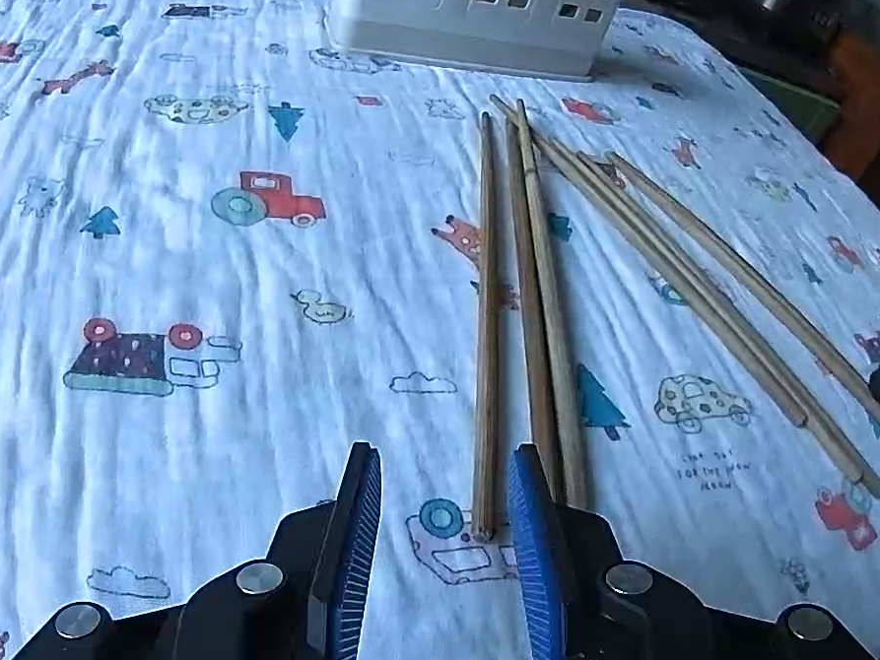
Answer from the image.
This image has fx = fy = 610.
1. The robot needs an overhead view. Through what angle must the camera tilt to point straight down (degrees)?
Approx. 43 degrees
